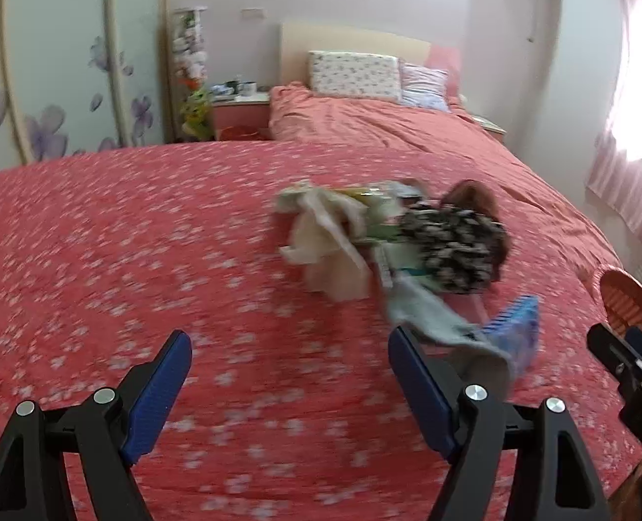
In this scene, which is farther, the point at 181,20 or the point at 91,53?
the point at 181,20

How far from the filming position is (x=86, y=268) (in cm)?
23.3

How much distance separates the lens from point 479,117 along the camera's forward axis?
2.37 metres

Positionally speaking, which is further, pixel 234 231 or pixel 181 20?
pixel 181 20

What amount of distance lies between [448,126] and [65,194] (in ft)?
6.62

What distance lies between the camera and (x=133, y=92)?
1375 mm

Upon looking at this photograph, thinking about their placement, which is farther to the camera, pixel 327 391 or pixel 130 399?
pixel 327 391

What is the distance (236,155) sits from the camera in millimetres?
446

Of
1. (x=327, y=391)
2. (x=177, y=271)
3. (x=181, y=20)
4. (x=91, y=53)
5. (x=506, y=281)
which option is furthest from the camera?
(x=181, y=20)

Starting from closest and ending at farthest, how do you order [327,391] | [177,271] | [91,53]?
[327,391], [177,271], [91,53]

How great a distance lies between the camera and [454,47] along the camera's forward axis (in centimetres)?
197.8

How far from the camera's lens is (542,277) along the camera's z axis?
0.988 feet

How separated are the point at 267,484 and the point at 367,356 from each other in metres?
0.11

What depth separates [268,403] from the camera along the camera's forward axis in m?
0.17

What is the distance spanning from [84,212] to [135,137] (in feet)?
5.35

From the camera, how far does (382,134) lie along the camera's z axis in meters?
1.40

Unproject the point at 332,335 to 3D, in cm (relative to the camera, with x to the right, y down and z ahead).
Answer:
(0.9, 5.5, 22.1)

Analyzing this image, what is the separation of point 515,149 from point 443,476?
3.56 m

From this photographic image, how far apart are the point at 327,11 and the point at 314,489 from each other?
2.55 meters

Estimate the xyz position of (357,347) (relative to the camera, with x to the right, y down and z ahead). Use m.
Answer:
(0.027, 0.063, 0.215)

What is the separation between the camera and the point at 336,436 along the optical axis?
163 mm

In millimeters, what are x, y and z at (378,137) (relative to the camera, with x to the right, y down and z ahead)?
(279, -572, 1343)

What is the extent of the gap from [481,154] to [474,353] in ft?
5.34
